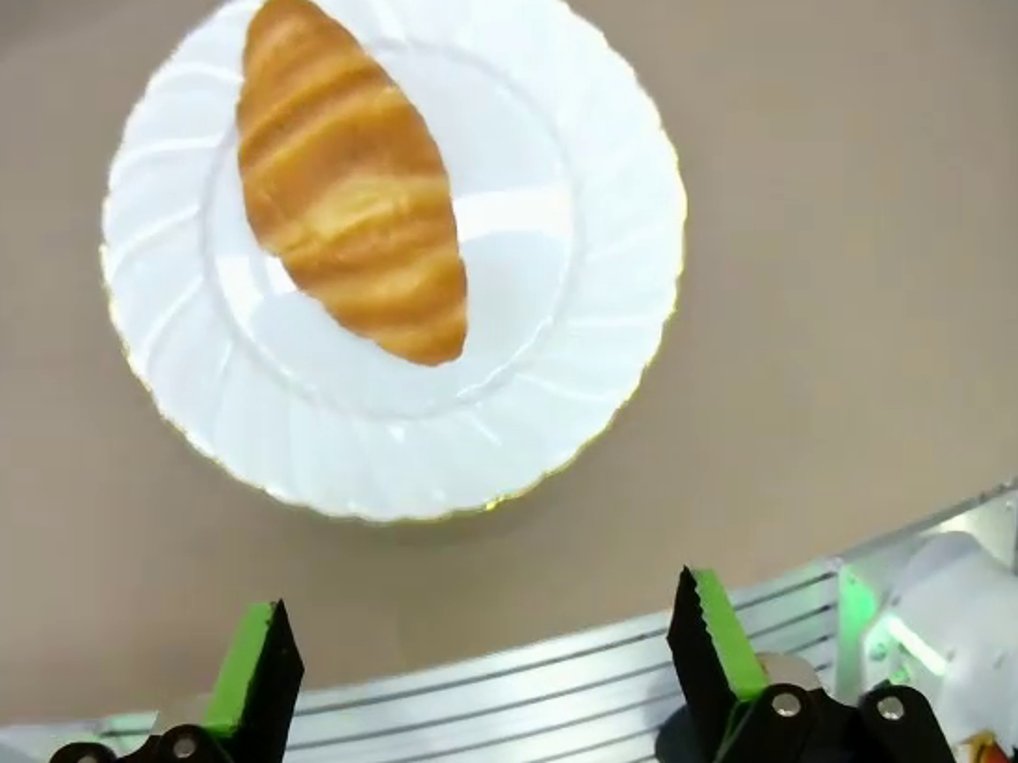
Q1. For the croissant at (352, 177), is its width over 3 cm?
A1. Yes

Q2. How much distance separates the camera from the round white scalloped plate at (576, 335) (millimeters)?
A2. 255 mm

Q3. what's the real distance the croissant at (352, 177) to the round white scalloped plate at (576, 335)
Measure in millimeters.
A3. 106 mm

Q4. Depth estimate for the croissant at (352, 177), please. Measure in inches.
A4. 8.0 in

